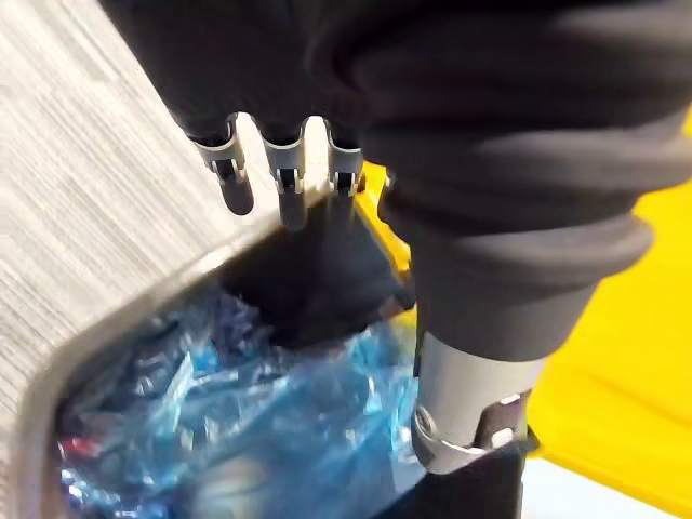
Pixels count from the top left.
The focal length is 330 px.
[request] Is the spot at pixel 558,160 farther from the camera than the spot at pixel 489,318, or is it the other way around? Reply in plain English.
[reply] It would be the spot at pixel 489,318.
[request] Is the spot at pixel 395,147 farther from the camera than the spot at pixel 147,101, or is it the other way around? Reply in plain English.
[reply] It would be the spot at pixel 147,101.
[request] Camera distance of the spot at pixel 532,225? Reply in plain English.
[reply] About 6.7 centimetres from the camera.
[request] Let me know whether the spot at pixel 551,285 is farther from the camera than 10 centimetres. Yes or no?
[reply] no
[request] I want to know how far the spot at pixel 517,224 is from the camera. Reply in plain English.
[reply] Close to 6.8 centimetres.
[request] So how far is the spot at pixel 517,224 from the spot at pixel 147,101? Reply in plain English.
[reply] My estimate is 65.6 centimetres.
